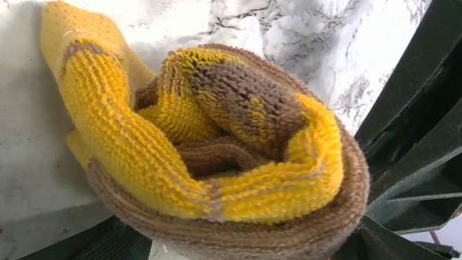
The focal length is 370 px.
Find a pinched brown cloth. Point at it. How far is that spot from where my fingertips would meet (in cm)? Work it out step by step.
Where the fingertips would meet: at (238, 206), depth ~ 14.9 cm
Pinched brown cloth: at (222, 160), depth ~ 9.1 cm
Ahead = object depth - fingertip depth = 9.1 - 14.9 = -5.8 cm
Right of the fingertips ~ -0.1 cm
Down from the fingertips ~ -1.9 cm
Total distance = sqrt(ahead**2 + right**2 + down**2) = sqrt((-5.8)**2 + (-0.1)**2 + (-1.9)**2) = 6.1 cm
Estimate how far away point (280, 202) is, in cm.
7.8
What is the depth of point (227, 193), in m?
0.077
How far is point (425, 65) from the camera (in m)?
0.161
